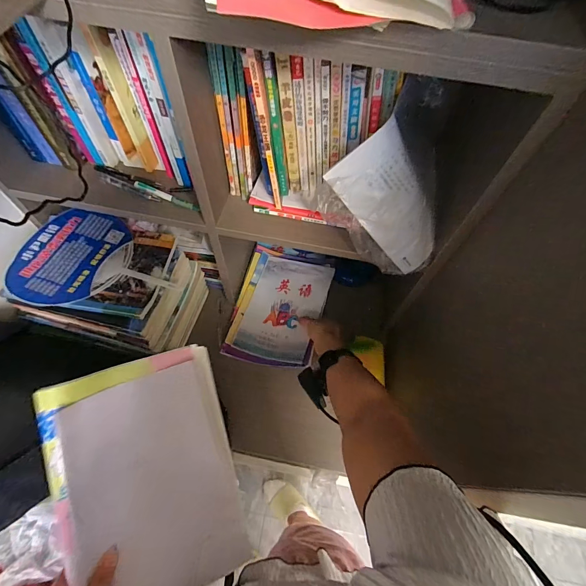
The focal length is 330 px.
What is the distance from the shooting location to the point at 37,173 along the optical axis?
59.9 cm

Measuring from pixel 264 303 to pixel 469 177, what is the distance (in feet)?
1.622

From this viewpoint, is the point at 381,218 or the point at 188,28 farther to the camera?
the point at 381,218

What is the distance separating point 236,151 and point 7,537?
0.725 metres

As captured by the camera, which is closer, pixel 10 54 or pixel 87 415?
pixel 87 415

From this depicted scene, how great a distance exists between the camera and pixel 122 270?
0.624 meters

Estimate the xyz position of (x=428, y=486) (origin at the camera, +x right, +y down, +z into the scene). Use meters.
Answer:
(0.109, 0.155, 0.265)

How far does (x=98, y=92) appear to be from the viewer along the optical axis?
50.9cm

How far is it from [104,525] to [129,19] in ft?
1.801

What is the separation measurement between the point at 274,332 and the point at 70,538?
1.560ft

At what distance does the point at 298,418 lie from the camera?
27.81 inches

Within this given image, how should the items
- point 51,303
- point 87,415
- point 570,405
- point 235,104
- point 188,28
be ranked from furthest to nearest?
point 51,303 > point 235,104 > point 87,415 > point 570,405 > point 188,28

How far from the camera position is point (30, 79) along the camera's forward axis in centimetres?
47.9

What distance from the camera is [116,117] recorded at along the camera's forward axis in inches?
21.48

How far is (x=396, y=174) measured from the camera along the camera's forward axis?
43.5 cm

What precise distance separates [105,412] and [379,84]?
1.753 feet

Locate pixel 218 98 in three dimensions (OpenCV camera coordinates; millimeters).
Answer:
(-99, -258, 438)

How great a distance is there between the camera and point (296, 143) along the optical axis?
19.27 inches

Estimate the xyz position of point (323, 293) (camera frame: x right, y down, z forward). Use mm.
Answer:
(72, 2, 789)

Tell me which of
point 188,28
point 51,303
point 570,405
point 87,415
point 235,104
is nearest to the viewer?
point 188,28

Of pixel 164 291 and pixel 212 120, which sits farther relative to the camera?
pixel 164 291

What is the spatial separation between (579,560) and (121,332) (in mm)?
1889

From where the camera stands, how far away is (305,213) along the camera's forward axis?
1.808ft
